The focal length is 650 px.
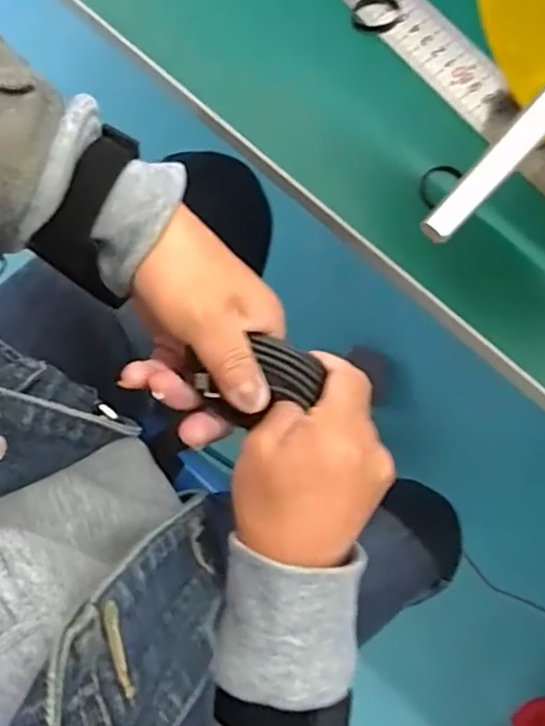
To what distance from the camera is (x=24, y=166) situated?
0.269m

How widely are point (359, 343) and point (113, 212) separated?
2.765 ft

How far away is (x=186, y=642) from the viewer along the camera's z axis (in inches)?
10.10

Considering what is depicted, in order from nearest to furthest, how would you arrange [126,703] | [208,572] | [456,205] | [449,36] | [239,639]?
1. [456,205]
2. [126,703]
3. [239,639]
4. [208,572]
5. [449,36]

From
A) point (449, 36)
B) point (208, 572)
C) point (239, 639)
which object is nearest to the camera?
point (239, 639)

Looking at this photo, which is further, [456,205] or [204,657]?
[204,657]

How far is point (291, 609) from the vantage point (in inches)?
11.10

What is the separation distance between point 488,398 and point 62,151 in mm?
926

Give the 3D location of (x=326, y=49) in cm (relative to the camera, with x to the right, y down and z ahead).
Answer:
(3.2, -18.7, 37.8)

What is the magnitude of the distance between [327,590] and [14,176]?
224mm

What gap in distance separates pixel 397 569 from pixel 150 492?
304mm

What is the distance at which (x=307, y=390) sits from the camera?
307 mm

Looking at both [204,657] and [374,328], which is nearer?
[204,657]

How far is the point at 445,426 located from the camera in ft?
3.603

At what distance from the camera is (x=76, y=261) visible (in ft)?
1.071

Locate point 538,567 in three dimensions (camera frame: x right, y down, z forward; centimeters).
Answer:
(39.1, 29.9, 101.3)

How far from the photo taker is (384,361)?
112.6 centimetres

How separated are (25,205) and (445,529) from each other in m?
0.509

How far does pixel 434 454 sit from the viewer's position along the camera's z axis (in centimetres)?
109.2

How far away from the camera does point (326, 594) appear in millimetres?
289

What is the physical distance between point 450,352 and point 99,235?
882 mm

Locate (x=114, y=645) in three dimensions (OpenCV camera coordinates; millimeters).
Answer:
(-50, 88, 206)

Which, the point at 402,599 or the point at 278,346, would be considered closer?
the point at 278,346
